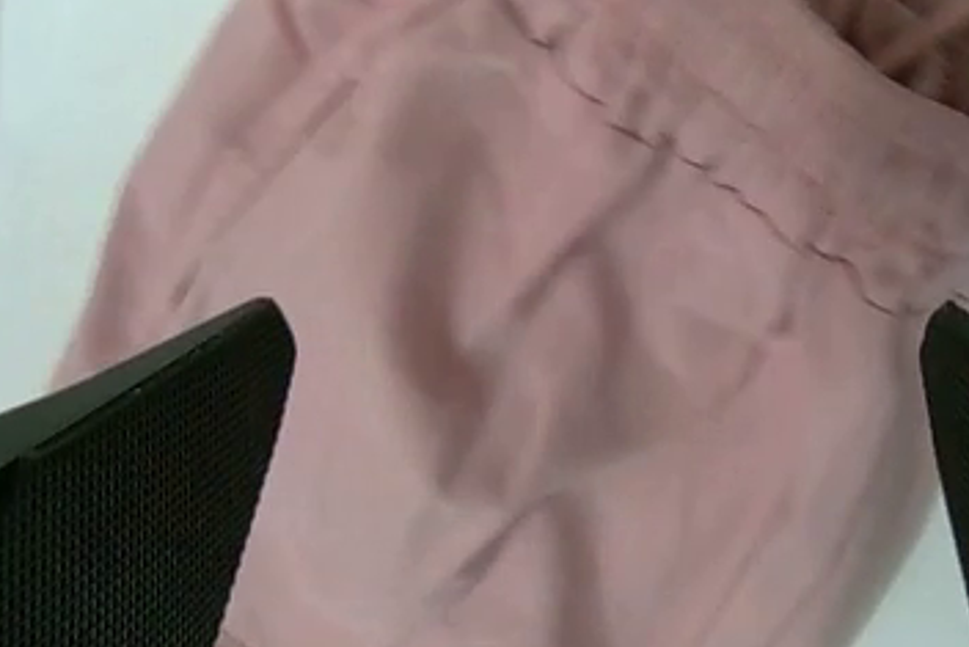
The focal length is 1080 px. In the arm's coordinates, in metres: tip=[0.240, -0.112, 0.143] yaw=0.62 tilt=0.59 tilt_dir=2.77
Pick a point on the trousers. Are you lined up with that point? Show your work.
Trousers: pixel (538, 353)
Spot straight below the gripper: (771, 118)
Gap right in the picture ≈ -0.060 m
Gap up in the picture ≈ -0.073 m
Picture right, in the arm's axes = (cos(yaw), sin(yaw)) = (cos(0.62), sin(0.62)) = (0.814, 0.581)
Picture up, in the arm's axes = (-sin(yaw), cos(yaw)) = (-0.581, 0.814)
Move = gap right * picture right + gap up * picture up = -0.060 * (0.814, 0.581) + (-0.073) * (-0.581, 0.814) = (-0.006, -0.094) m
Target = tip + move = (0.240, -0.112) + (-0.006, -0.094) = (0.234, -0.206) m
Distance to move = sqrt((-0.006)^2 + (-0.094)^2) = 0.094 m
Lined up (within 0.02 m)? 0.094 >= 0.02, so no
